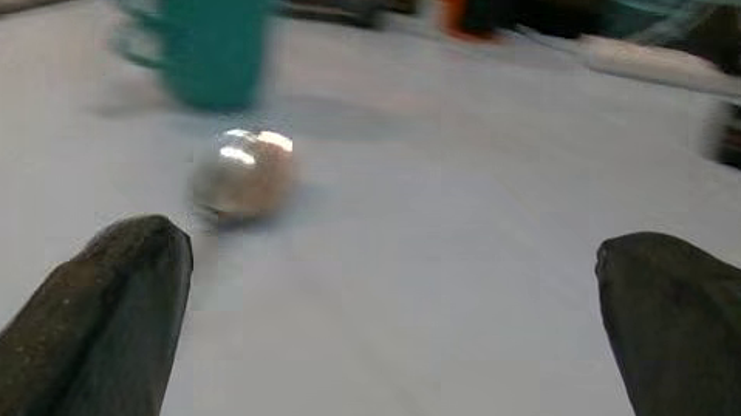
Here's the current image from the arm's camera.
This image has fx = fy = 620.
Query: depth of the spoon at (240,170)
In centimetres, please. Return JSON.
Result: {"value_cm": 27}
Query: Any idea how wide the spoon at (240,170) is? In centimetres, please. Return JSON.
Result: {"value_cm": 5}
